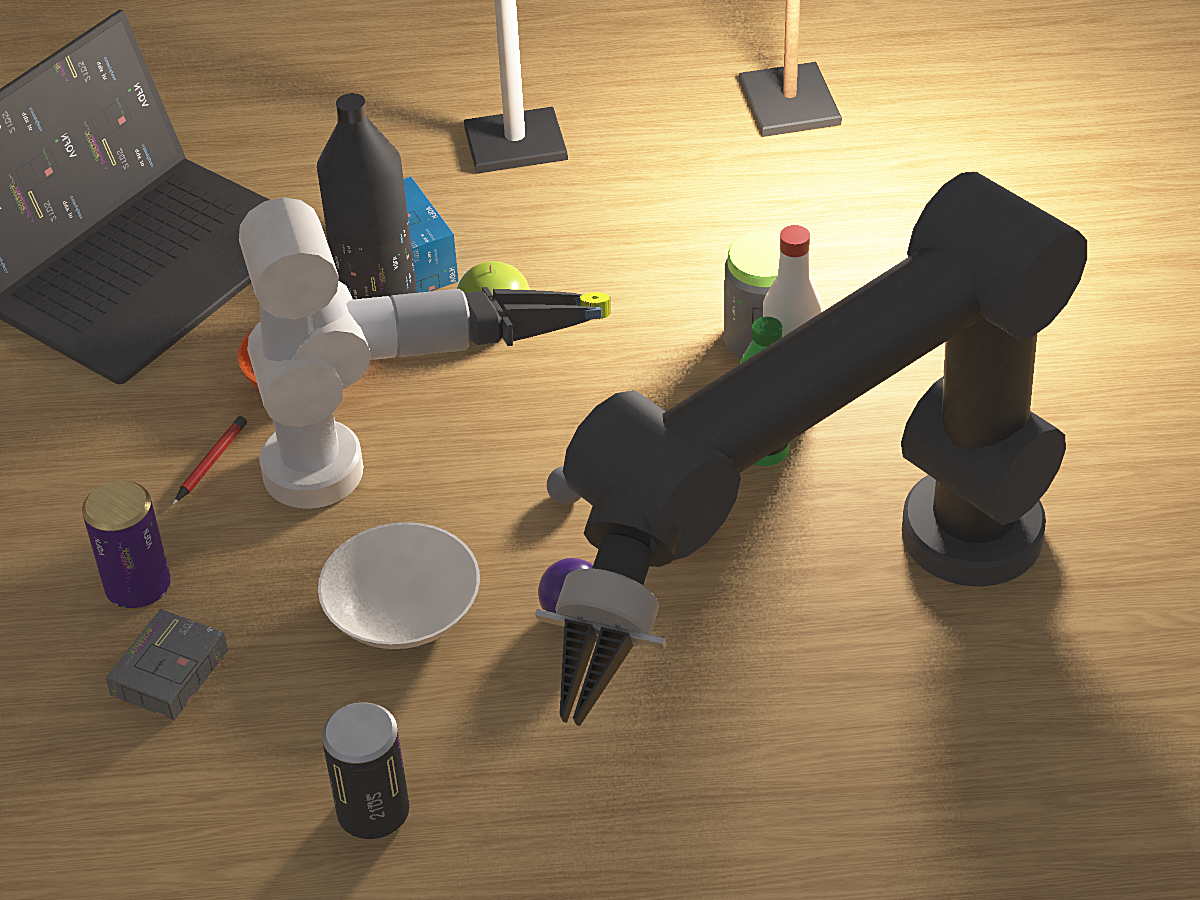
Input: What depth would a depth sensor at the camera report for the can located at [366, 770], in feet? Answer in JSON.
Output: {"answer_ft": 6.4}
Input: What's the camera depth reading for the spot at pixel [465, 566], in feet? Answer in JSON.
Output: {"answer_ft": 7.3}
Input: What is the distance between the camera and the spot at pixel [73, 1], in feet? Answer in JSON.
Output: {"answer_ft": 9.8}
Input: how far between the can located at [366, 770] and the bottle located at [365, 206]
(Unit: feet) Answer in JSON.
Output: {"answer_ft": 2.1}
